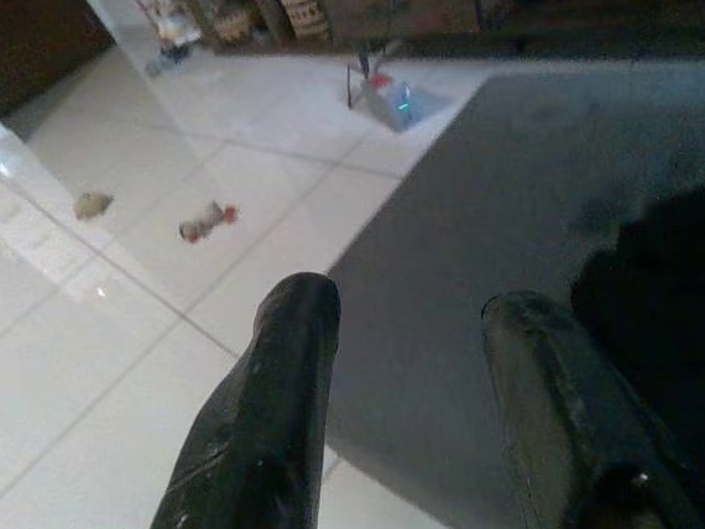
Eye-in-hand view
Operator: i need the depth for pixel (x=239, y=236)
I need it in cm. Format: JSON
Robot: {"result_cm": 124.9}
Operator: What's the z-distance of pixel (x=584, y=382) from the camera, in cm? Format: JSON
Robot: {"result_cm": 6.6}
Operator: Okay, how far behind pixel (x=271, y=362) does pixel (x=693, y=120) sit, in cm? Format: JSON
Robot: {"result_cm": 36.3}
